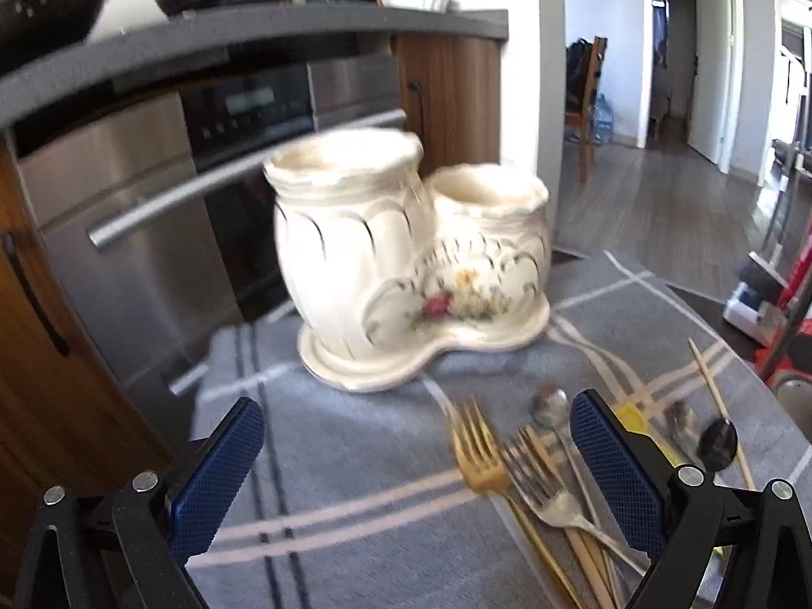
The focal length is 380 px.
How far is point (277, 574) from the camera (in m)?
0.15
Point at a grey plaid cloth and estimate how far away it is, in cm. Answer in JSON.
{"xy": [355, 563], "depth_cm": 15.6}
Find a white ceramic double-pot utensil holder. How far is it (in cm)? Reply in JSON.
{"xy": [399, 270], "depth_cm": 19.4}
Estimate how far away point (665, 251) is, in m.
1.35
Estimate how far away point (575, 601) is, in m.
0.13
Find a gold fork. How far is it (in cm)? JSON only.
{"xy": [474, 446], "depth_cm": 21.1}
